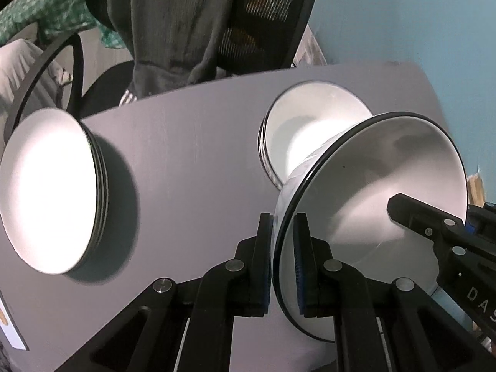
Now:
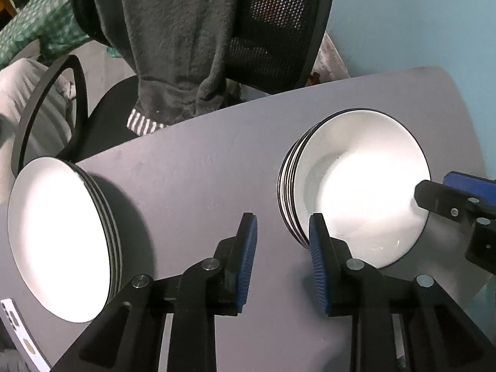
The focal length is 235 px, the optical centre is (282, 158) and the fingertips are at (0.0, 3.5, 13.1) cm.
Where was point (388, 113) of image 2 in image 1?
[363, 101]
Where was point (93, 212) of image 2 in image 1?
[89, 166]
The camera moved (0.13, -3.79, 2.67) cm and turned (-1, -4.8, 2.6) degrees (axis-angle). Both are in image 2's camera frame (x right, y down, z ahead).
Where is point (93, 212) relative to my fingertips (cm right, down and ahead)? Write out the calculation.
Same point in image 1: (89, 166)
Lens distortion: too large to triangulate
Estimated depth ≈ 14.1 cm
Right of the camera ≈ -15.3 cm
Down from the camera ≈ 4.3 cm
Offset = (right, down, depth) − fingertips = (-15.3, 4.3, 14.1) − (0.0, 3.5, 13.1) = (-15.3, 0.8, 1.0) cm
Is that point where the fingertips would close? no
